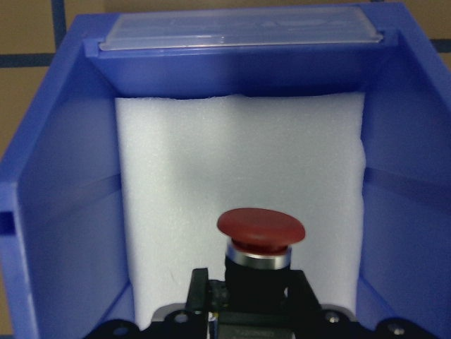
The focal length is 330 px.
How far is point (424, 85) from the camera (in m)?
0.160
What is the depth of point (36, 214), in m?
0.139
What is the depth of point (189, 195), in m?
0.234
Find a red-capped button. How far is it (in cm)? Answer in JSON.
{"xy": [261, 231], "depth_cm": 12.8}
